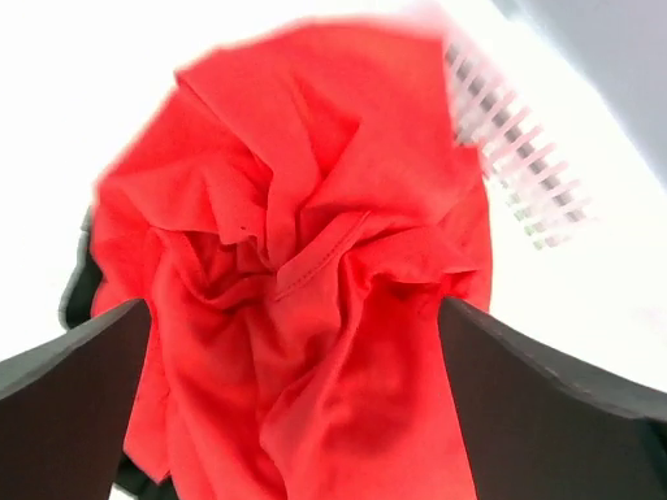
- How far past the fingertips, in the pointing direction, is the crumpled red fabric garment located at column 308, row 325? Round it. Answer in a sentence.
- The fingertips would draw level with the crumpled red fabric garment after a forward move of 1 inch.
